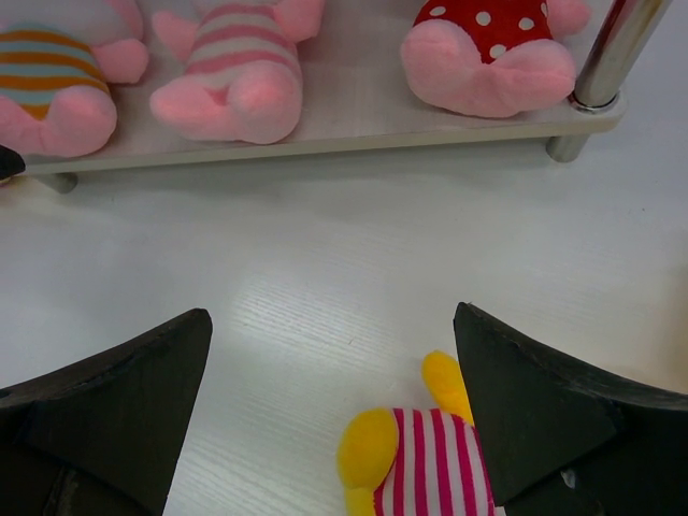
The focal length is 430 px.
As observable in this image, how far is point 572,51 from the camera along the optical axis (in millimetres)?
284

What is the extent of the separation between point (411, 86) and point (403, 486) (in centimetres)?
22.9

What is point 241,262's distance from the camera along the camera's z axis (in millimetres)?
354

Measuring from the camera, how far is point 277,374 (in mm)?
320

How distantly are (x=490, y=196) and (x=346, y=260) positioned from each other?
12.4 centimetres

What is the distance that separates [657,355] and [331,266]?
234 millimetres

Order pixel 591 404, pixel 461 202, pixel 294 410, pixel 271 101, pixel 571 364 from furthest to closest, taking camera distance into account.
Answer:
pixel 461 202
pixel 294 410
pixel 271 101
pixel 571 364
pixel 591 404

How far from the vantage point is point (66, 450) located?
73 mm

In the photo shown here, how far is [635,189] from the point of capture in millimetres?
314

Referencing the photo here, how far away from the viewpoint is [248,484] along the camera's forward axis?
0.30 metres

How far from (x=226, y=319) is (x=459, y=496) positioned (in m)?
0.21

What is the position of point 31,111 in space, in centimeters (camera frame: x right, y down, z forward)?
(-21.1, -10.1, 28.2)

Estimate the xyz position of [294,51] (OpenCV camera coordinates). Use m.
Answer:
(-0.033, -0.135, 0.272)

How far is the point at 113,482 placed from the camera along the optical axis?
0.285ft

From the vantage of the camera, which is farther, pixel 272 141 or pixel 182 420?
pixel 272 141

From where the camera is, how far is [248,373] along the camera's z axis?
324 mm

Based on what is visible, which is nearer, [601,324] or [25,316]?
[601,324]

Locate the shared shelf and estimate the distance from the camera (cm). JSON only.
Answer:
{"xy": [344, 117], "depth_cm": 30.1}
